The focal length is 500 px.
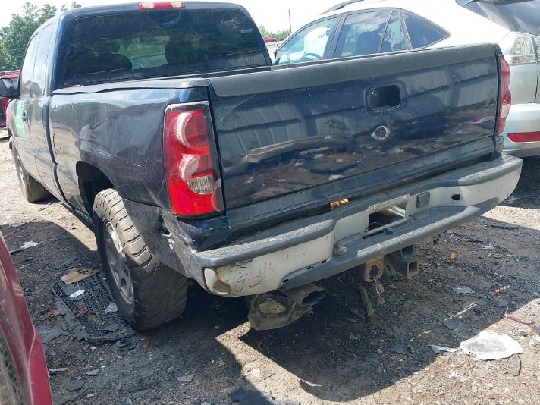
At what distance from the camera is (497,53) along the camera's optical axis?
304 cm

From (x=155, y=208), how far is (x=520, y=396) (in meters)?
1.97

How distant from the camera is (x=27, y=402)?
1.44 m

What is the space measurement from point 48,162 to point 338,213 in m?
2.69

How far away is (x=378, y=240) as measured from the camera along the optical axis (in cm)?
259

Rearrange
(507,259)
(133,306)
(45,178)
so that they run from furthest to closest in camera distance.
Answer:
(45,178)
(507,259)
(133,306)

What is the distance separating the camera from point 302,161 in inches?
93.0

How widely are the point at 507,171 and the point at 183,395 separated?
2274 mm

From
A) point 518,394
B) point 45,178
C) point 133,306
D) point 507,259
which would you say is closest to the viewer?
point 518,394

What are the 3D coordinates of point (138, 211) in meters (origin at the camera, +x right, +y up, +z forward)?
(-0.70, -0.05, 2.62)

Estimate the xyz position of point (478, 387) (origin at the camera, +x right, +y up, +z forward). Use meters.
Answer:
(1.03, -0.91, 2.47)

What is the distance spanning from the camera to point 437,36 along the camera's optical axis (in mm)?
4836

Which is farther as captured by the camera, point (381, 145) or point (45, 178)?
point (45, 178)

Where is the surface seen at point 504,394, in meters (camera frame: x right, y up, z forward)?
(1.13, -0.92, 2.40)

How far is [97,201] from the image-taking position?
10.2ft

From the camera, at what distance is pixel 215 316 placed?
3.29 meters

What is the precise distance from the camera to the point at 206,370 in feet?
9.08

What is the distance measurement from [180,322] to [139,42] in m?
2.28

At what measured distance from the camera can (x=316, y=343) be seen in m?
2.91

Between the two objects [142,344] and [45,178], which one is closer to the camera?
[142,344]

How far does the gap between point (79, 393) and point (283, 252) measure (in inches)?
56.3

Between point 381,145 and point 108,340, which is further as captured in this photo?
point 108,340

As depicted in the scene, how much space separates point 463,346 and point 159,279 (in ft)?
5.73
